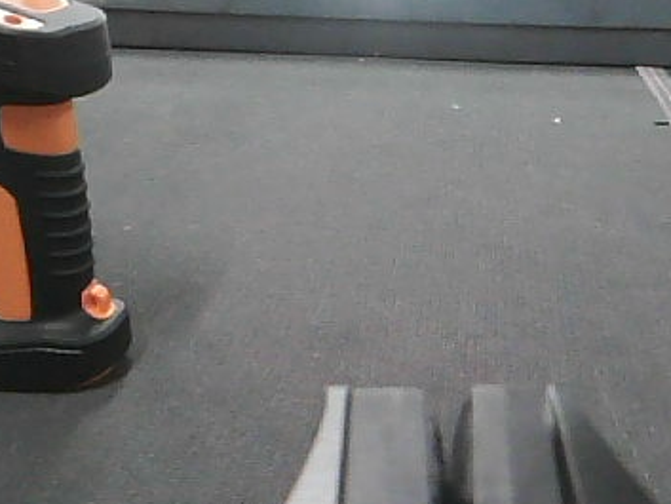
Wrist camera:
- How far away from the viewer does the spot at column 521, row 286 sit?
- 19.8 in
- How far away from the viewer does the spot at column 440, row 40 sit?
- 38.2 in
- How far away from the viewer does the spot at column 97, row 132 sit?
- 30.1 in
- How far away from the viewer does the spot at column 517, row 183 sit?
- 25.5 in
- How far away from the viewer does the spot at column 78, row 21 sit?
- 14.8 in
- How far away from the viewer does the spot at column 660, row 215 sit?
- 23.1 in
